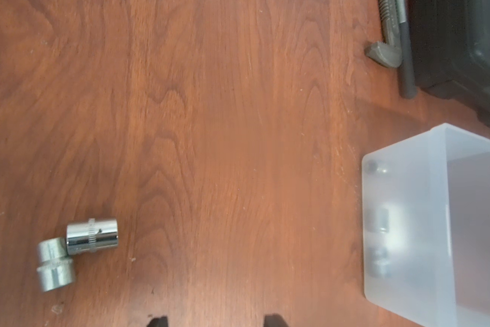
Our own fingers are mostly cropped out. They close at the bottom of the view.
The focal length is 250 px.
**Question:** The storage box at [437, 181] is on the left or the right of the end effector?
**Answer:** Confirmed: right.

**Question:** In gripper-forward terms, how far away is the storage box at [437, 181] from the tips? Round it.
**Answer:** Still 10cm.

